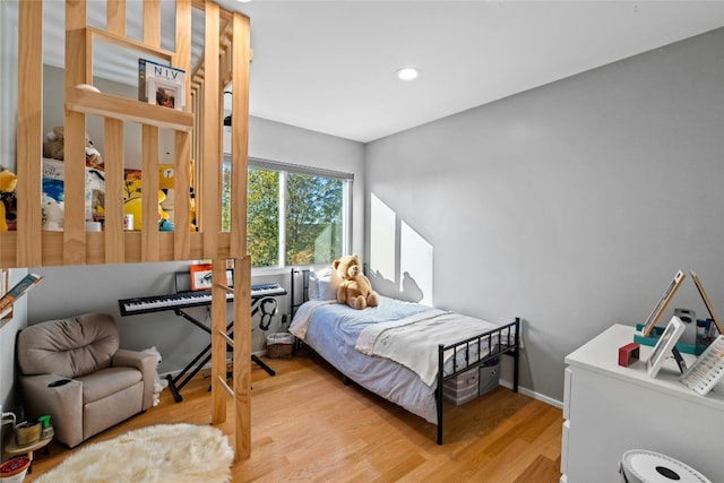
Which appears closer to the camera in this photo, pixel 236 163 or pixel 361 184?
pixel 236 163

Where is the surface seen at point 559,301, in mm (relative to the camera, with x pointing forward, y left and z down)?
(2527, -1550, 471)

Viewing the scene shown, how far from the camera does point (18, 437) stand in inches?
71.1

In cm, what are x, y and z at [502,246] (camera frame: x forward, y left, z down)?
(287, -126, 4)

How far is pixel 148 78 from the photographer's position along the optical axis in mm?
1492

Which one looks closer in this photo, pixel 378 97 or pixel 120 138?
pixel 120 138

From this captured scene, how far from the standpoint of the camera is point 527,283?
272cm

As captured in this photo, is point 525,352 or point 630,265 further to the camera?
point 525,352

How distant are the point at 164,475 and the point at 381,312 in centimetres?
199

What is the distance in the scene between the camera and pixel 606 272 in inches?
90.2

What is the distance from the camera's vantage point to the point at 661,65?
2.05 meters

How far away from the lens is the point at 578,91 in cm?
240

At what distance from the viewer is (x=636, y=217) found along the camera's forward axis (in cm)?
216

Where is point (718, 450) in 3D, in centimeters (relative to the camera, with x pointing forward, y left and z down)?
(120, -133, 78)

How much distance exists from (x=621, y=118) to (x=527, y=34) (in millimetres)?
927

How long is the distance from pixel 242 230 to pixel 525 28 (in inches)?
79.9

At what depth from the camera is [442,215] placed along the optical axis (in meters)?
3.39

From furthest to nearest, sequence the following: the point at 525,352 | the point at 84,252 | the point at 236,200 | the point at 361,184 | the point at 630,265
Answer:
the point at 361,184
the point at 525,352
the point at 630,265
the point at 236,200
the point at 84,252

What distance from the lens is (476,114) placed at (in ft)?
10.0

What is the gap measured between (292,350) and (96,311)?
5.84 ft

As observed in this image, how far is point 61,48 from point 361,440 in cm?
334

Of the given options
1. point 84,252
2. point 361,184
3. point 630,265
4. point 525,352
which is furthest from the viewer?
point 361,184

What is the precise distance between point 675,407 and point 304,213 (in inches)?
135
